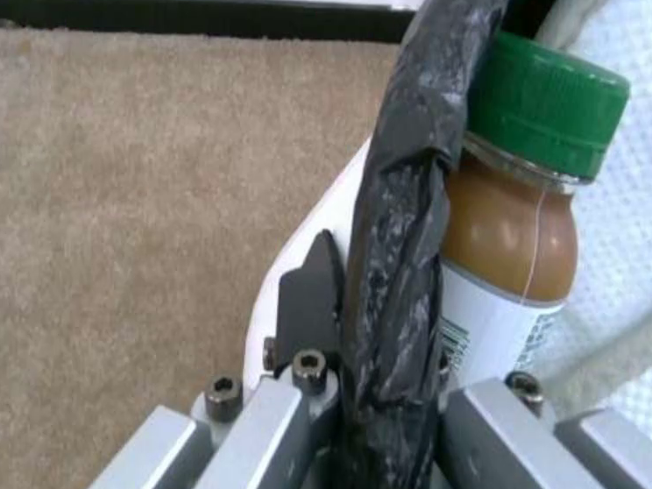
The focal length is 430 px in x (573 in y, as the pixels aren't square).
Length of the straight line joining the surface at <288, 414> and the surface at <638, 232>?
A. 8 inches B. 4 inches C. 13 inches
B. 4 inches

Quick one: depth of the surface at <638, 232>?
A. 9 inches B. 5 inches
B. 5 inches

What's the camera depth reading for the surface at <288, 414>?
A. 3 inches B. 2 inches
A. 3 inches

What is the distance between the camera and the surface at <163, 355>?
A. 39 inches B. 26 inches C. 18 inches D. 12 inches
C. 18 inches

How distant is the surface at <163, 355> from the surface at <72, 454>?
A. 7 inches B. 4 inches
B. 4 inches

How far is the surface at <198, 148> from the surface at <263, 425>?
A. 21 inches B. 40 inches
A. 21 inches

